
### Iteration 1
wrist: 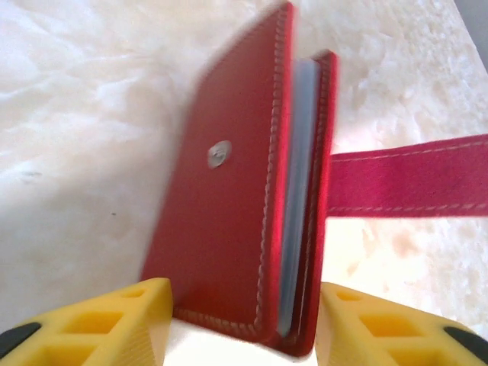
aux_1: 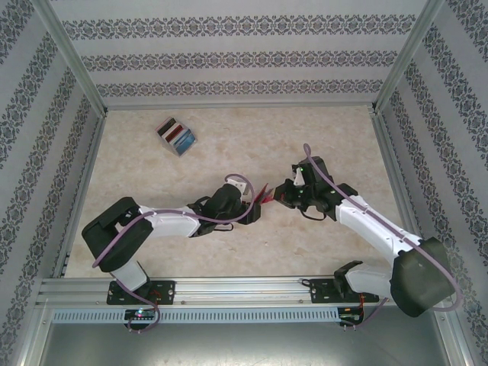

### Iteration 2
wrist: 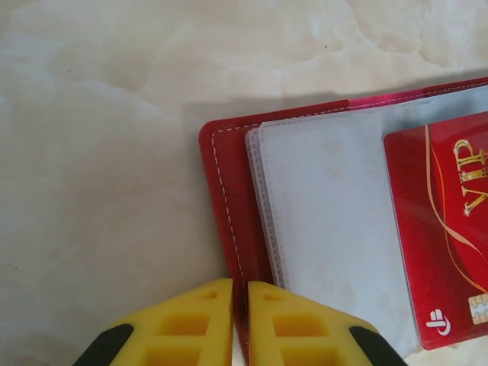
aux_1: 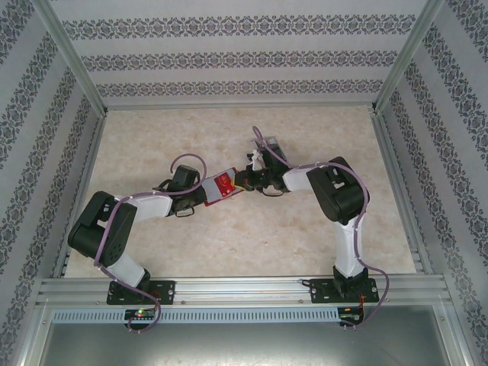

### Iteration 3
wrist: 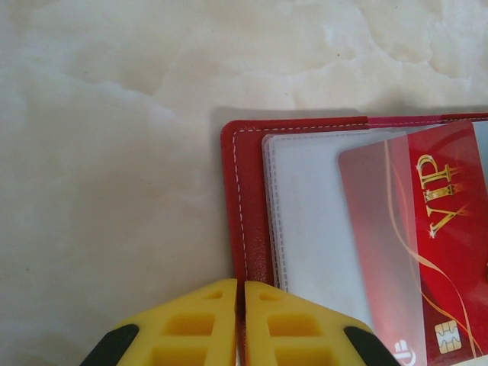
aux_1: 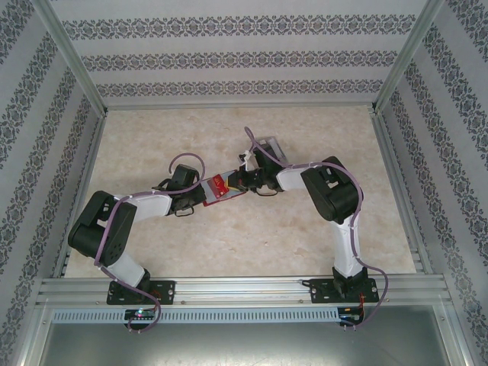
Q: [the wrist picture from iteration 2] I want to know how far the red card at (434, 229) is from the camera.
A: The depth is 111 millimetres.
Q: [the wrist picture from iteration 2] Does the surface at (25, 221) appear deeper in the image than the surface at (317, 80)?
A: No.
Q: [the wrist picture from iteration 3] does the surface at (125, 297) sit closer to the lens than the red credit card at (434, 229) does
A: Yes.
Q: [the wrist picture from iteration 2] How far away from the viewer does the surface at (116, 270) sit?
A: I'd estimate 83 millimetres.
